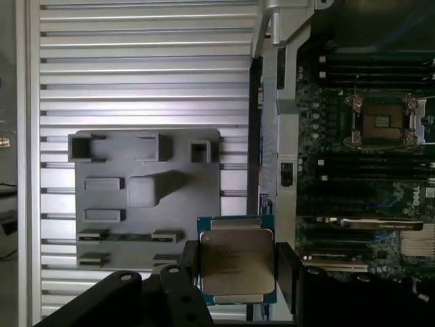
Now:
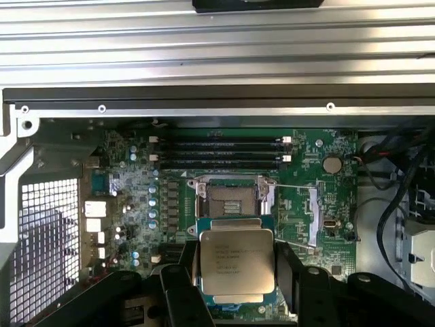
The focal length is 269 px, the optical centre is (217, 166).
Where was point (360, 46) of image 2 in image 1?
out of view
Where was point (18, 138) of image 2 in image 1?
[315, 10]
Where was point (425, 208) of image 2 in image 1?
out of view
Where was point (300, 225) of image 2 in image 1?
out of view
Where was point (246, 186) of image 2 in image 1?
[395, 103]
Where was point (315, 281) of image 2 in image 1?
on the gripper
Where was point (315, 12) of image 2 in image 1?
out of view
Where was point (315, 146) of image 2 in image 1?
out of view
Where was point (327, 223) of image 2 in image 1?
out of view
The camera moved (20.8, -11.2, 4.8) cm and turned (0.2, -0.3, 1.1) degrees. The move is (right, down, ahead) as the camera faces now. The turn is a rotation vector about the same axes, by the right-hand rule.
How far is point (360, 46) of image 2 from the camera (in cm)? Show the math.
Match in image 1: out of view, so can't triangulate
Estimated depth ≈ 32.0 cm
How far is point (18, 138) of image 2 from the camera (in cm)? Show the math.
Match in image 1: (315, 10)
Lens distortion: small
Corrected for the turn = (315, 10) rotated by (-0.2, 0.3, -1.1) degrees = (313, 9)
Parallax in x = 313 - 18 = 295 px
Pixels from centre = 313 - 217 = 96 px
Depth = (focal length * move right - pixels from centre * move ahead) / parallax = (269 * 20.8 - 96 * 4.8) / 295 = (5595.2 - 460.8) / 295 = 5134.4 / 295 = 17.4 cm
